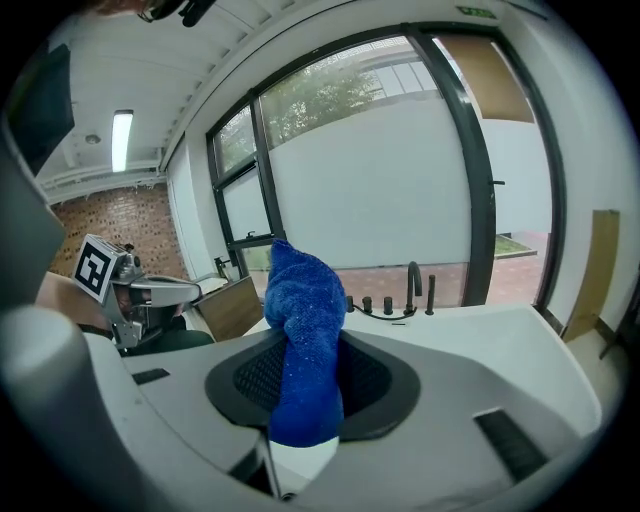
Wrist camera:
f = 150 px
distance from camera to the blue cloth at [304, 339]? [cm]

8.8cm.

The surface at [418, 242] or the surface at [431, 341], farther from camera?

The surface at [418, 242].

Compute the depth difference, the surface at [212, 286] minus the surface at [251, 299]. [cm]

-16.6cm.

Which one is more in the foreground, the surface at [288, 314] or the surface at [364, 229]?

The surface at [288, 314].

